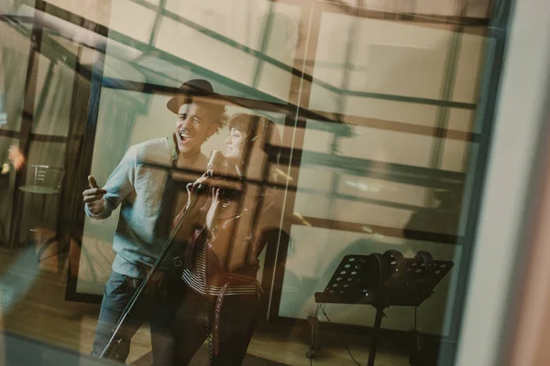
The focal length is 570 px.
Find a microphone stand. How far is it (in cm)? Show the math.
Location: (148, 276)
Edge pixels: (101, 357), (202, 185)
Size in the image = sqrt((202 - 101)^2 + (357 - 185)^2) = 199 px
Actual size: about 79.4 cm
Depth = focal length * actual size / size in the image = 570 * 79.4 / 199 = 227.4 cm
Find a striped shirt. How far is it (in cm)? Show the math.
Location: (201, 278)
Edge pixels: (185, 268), (258, 293)
Size in the image = sqrt((258 - 185)^2 + (293 - 268)^2) = 77 px
Actual size: about 29.6 cm
Depth = focal length * actual size / size in the image = 570 * 29.6 / 77 = 219.1 cm
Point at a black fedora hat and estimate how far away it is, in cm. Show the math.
Location: (190, 92)
Edge pixels: (166, 105), (210, 83)
Size in the image = sqrt((210 - 166)^2 + (105 - 83)^2) = 49 px
Actual size: about 19.0 cm
Depth = focal length * actual size / size in the image = 570 * 19.0 / 49 = 221.0 cm
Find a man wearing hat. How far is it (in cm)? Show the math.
Location: (151, 220)
Edge pixels: (118, 360), (187, 82)
Size in the image = sqrt((187 - 118)^2 + (360 - 82)^2) = 286 px
Actual size: about 111.5 cm
Depth = focal length * actual size / size in the image = 570 * 111.5 / 286 = 222.2 cm
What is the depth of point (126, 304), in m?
2.257
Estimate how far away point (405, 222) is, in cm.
220.9
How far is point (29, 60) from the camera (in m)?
2.282
